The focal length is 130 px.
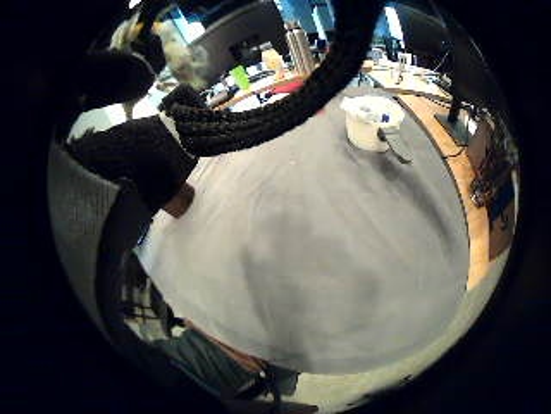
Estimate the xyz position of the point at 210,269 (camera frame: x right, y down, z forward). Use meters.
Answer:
(-0.127, 0.153, 0.209)

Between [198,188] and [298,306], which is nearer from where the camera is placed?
[298,306]

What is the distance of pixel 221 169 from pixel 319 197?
31.1cm

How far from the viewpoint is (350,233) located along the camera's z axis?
16.7cm

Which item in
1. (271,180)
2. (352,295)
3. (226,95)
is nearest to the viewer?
(352,295)

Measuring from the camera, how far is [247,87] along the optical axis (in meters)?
0.62

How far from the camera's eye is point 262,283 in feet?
0.56

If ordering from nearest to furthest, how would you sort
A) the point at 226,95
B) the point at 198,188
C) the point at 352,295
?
the point at 352,295 < the point at 198,188 < the point at 226,95

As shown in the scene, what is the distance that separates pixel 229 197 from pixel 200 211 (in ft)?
0.34

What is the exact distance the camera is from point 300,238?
0.19 m

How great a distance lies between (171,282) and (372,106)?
1.953 ft

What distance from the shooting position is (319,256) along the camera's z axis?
6.54 inches

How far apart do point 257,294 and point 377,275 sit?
0.17m

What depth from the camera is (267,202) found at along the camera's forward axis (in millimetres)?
252

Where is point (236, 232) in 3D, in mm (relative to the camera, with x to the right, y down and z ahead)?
(-79, 83, 240)

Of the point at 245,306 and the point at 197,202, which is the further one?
the point at 197,202

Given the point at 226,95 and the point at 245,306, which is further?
the point at 226,95

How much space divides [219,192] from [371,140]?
363 mm

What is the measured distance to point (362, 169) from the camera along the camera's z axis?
21.3cm

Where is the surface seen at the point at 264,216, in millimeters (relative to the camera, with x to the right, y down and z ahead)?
(-25, 50, 237)

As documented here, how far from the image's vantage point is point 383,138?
0.569 feet

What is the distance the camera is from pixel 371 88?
0.39 meters

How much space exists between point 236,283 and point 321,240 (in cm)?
15.1
